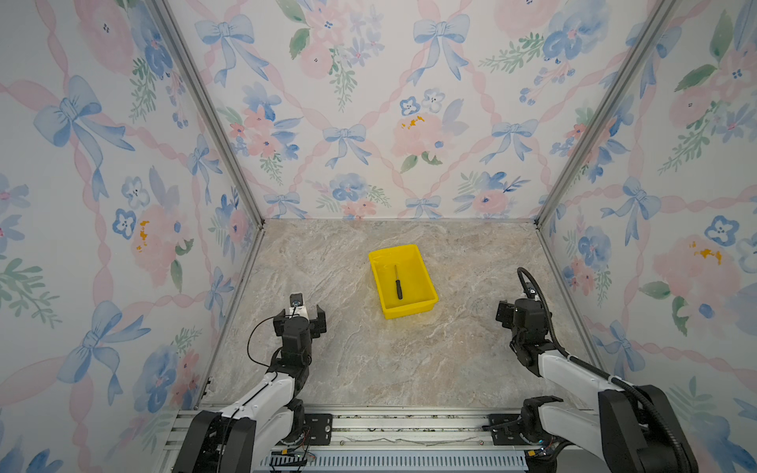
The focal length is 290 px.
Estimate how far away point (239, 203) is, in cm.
111.8
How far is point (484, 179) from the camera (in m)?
1.112
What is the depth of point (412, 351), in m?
0.890
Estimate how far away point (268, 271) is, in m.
1.075
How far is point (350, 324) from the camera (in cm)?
94.4
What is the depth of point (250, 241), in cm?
122.1
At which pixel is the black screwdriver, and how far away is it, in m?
(398, 282), 1.026 m
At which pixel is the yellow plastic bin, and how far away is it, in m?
(420, 295), 0.988 m
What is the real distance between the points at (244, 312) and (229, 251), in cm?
23.7
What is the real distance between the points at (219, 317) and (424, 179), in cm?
86.9
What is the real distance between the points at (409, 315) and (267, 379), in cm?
48.2
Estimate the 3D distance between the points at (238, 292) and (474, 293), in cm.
84.5
